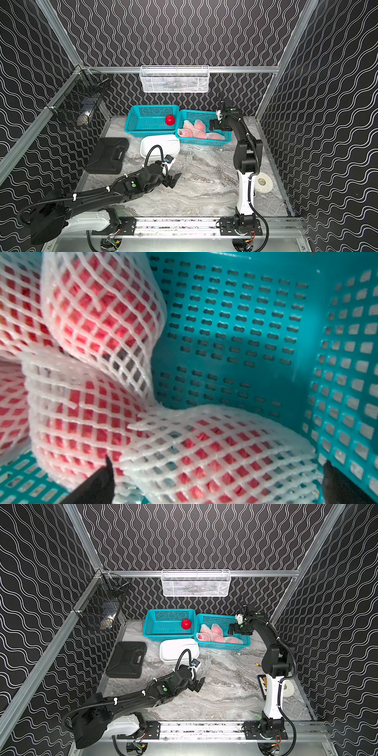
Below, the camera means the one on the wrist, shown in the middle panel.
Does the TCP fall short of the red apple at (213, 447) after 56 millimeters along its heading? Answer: No.
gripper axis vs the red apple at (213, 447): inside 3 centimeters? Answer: Yes.
